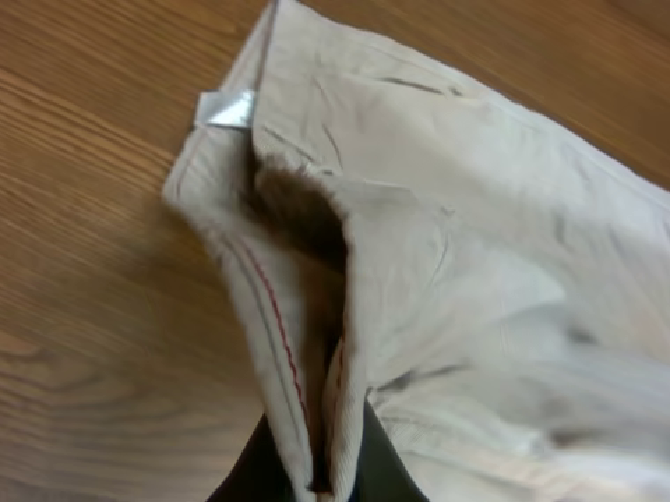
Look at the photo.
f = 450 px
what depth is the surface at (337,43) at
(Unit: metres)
~0.387 metres
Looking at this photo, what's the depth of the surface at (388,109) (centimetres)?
~39.2 centimetres
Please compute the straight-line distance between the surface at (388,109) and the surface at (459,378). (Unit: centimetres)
~23.4 centimetres
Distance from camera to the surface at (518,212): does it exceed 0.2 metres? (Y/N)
Y
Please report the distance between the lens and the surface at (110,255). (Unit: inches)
~12.4 inches
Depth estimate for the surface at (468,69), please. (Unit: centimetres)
~42.5 centimetres
